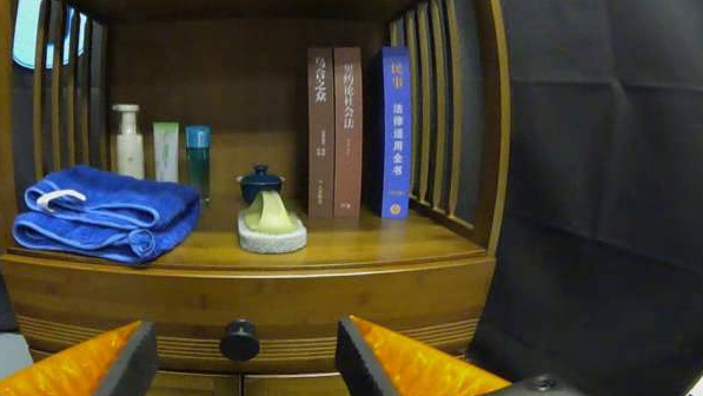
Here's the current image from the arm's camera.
As seen in the photo, which lies farther from the camera: the spot at pixel column 290, row 119 or the blue towel near column 105, row 211?
The spot at pixel column 290, row 119.
For the spot at pixel column 298, row 17 and the spot at pixel column 325, row 159, how much farther from the camera is the first in mm? A rough figure will do.
Roughly 85 millimeters.
is the wooden cabinet near column 246, row 294 closer than 200 millimeters to the camera
Reply YES or NO.
NO.
Compared with the spot at pixel column 535, row 305, is the spot at pixel column 47, row 315 closer to the camera? Reply YES or NO.
YES.
How long would a straight line from the spot at pixel column 290, row 119 to the spot at pixel column 353, row 309 be in mm? A rough figure will do.
Roughly 428 millimeters.
What distance is the spot at pixel column 481, row 208 from the camera at in mm? A rough figure will do.
Roughly 428 millimeters.
